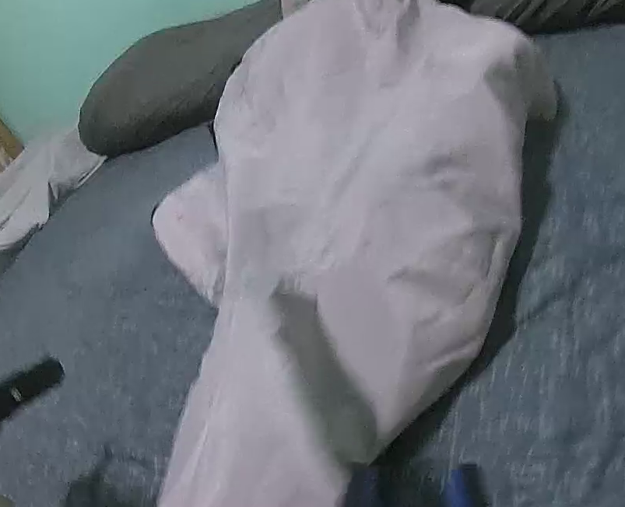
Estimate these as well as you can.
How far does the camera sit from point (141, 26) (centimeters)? I'd say 130.0 cm.
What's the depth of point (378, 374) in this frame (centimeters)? About 25.6 cm from the camera.
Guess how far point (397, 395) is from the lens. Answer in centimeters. Close to 25.0 cm.
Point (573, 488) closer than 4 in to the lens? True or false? False.
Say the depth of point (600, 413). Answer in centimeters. 21.5 cm.
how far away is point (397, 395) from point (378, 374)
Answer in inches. Somewhere around 0.6 in.
